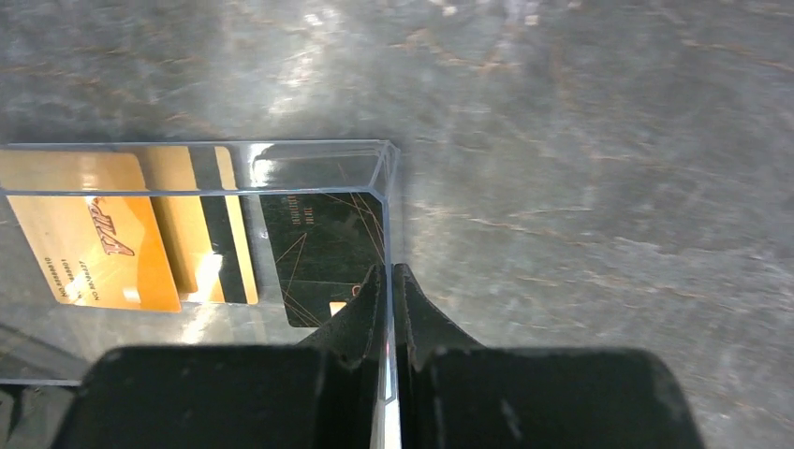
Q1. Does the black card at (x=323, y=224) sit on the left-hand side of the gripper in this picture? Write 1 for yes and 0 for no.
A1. 1

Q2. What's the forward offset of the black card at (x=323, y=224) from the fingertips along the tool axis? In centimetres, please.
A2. 4.1

